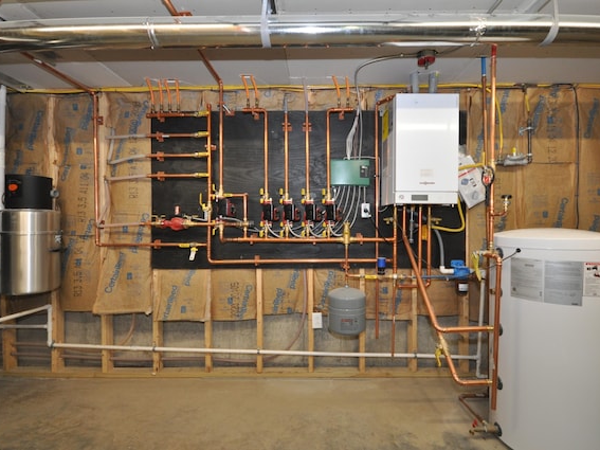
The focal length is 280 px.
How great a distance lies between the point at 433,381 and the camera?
2.34 metres

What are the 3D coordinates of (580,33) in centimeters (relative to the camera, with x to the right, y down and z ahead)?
(146, -100, 144)

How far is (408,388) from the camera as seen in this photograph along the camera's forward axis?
227 cm

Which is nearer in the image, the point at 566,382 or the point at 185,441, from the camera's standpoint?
the point at 566,382

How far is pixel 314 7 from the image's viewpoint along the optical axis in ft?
5.37

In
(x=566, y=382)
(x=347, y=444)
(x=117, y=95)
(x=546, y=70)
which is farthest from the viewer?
(x=117, y=95)

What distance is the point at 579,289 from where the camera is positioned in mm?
1441

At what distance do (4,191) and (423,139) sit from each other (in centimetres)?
316

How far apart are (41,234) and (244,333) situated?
5.78 feet

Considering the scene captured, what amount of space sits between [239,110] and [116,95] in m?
1.09

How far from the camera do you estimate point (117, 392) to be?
7.53 ft

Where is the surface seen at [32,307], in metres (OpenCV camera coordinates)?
(-2.37, 0.73, 2.60)

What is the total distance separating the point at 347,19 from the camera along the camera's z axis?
4.90 feet

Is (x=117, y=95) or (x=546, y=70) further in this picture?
(x=117, y=95)

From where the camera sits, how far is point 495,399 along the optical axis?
5.58 feet

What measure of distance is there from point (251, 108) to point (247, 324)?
187 cm

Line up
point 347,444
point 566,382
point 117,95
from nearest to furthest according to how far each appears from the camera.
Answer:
point 566,382, point 347,444, point 117,95

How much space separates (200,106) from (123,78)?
0.62 m

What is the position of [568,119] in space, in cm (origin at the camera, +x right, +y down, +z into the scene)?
(228, -90, 235)

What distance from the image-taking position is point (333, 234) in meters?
2.39

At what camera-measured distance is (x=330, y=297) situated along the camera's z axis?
7.00 ft

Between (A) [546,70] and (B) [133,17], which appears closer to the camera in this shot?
(B) [133,17]

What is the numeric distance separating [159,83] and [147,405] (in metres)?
2.53
